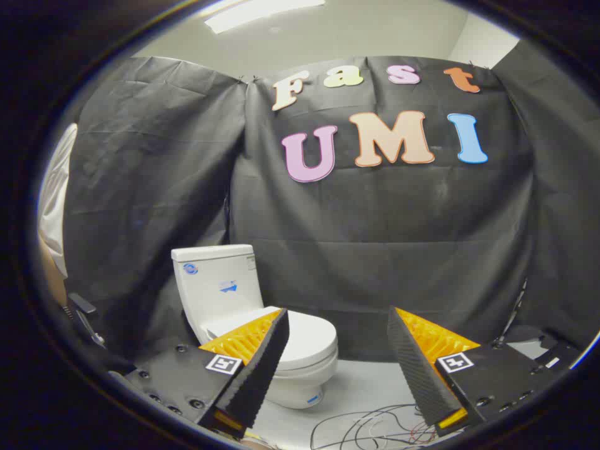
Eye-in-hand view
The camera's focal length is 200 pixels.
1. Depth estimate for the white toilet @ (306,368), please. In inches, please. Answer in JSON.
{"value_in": 15.8}
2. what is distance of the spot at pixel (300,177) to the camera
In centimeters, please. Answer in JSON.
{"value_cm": 96.4}
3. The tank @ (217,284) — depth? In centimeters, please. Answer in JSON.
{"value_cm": 74.1}
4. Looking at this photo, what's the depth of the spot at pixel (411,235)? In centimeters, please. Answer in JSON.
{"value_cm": 74.0}
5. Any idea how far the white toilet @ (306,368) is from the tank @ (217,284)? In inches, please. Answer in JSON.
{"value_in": 19.6}
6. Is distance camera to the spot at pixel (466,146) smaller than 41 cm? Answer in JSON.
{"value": false}
